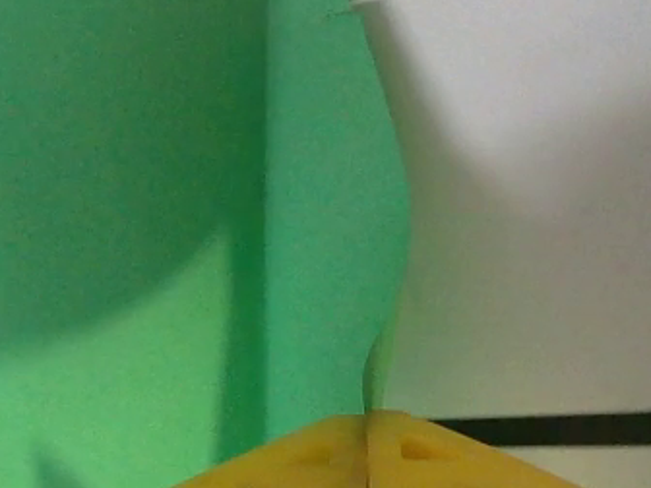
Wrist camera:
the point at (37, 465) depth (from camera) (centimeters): 12.5
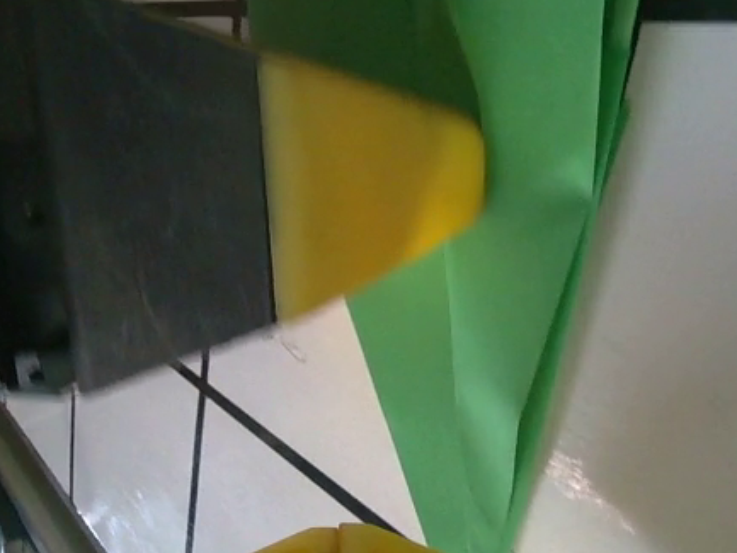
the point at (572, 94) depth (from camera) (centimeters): 10.1
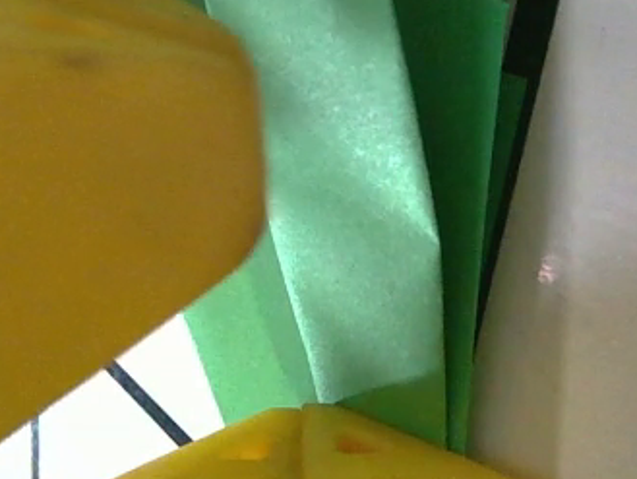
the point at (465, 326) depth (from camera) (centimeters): 7.8
